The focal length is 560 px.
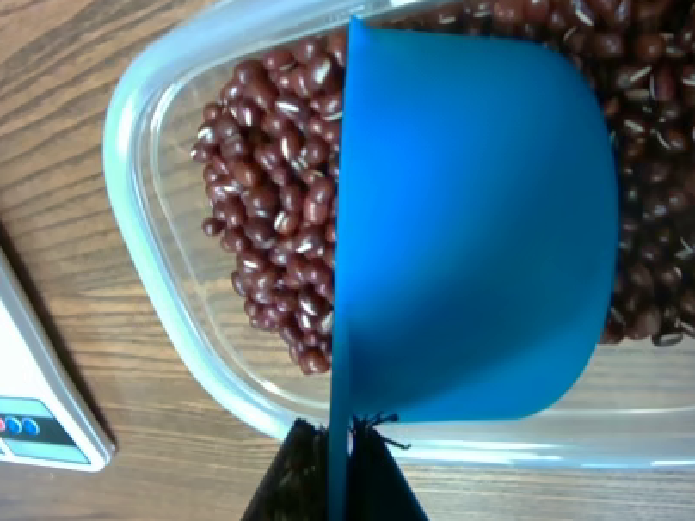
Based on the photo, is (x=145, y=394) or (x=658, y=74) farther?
(x=145, y=394)

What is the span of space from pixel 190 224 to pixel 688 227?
123 mm

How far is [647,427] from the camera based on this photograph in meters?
0.204

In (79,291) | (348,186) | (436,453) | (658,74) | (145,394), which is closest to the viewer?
(348,186)

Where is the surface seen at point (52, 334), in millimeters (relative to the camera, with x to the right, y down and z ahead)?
(-157, 39, 297)

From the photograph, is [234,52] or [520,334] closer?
[520,334]

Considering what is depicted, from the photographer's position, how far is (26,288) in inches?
11.26

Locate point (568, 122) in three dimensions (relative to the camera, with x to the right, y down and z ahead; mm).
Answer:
(39, -24, 97)

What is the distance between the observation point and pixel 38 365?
0.280m

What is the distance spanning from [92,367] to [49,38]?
16.9 cm

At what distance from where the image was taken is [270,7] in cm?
10.5

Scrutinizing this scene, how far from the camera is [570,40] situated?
0.115 m

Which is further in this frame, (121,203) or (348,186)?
(121,203)

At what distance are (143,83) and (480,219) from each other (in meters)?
0.080

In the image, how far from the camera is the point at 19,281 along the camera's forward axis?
0.285m

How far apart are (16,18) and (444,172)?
0.204m

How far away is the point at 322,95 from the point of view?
0.389ft

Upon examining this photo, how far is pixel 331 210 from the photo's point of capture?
0.130 metres

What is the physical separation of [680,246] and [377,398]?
8.2cm

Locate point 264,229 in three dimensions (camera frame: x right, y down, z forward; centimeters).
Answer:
(-2.1, -0.8, 13.9)

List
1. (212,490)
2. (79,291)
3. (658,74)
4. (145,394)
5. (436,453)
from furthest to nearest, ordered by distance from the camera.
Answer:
(212,490)
(145,394)
(79,291)
(436,453)
(658,74)

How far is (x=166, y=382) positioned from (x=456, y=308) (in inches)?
9.01

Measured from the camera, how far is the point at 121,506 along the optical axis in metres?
0.359
